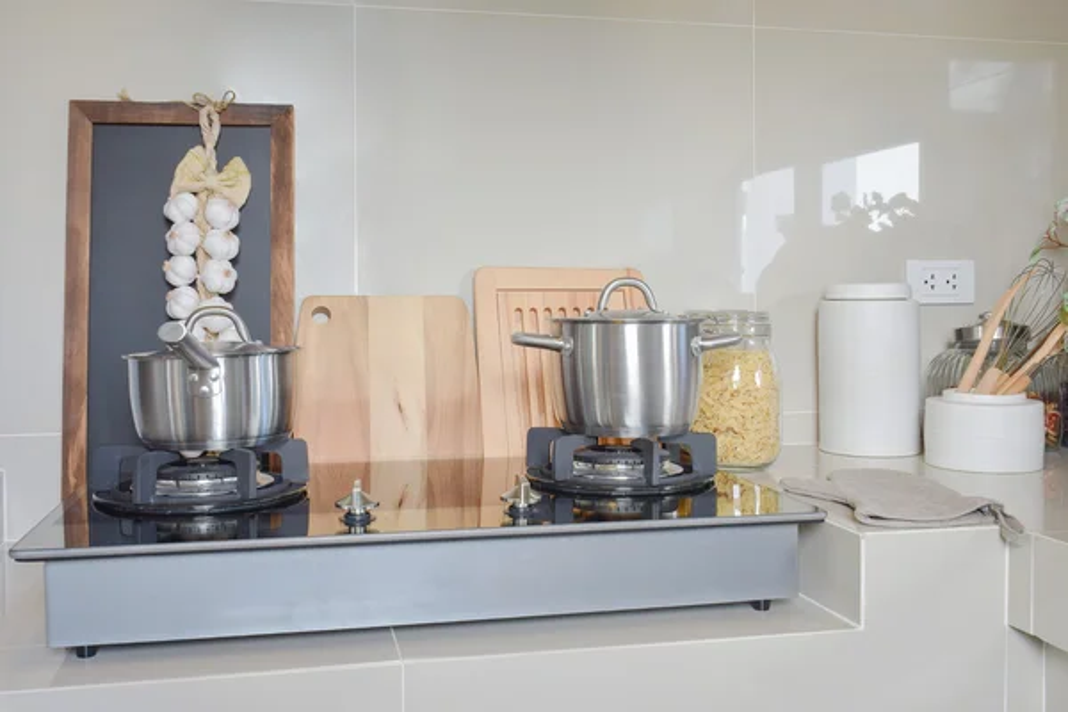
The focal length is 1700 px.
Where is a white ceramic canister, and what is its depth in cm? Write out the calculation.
Pixel: (869, 371)
Edges: (867, 285), (871, 456)
Size in pixels = √((871 − 867)² + (456 − 285)²) = 171 px
Physical size ≈ 24.1 cm
Distance from the camera = focal length × physical size ÷ size in pixels = 1700 × 24.1 ÷ 171 = 239.6 cm
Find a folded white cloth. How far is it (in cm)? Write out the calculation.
Pixel: (905, 501)
Edges: (780, 481), (1022, 525)
Size in pixels = √((1022 − 780)² + (525 − 481)²) = 246 px
Physical size ≈ 28.5 cm
Distance from the camera = focal length × physical size ÷ size in pixels = 1700 × 28.5 ÷ 246 = 197.0 cm
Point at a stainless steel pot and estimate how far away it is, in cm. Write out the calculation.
Pixel: (627, 367)
Edges: (513, 342), (737, 342)
Size in pixels = 737 − 513 = 224 px
Physical size ≈ 26.4 cm
Distance from the camera = focal length × physical size ÷ size in pixels = 1700 × 26.4 ÷ 224 = 200.4 cm
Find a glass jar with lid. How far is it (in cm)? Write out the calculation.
Pixel: (741, 390)
Edges: (734, 312), (746, 467)
Size in pixels = √((746 − 734)² + (467 − 312)²) = 155 px
Physical size ≈ 20.9 cm
Distance from the camera = focal length × physical size ÷ size in pixels = 1700 × 20.9 ÷ 155 = 229.2 cm
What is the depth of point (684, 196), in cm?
246.1
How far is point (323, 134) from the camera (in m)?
2.329
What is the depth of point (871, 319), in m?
2.377
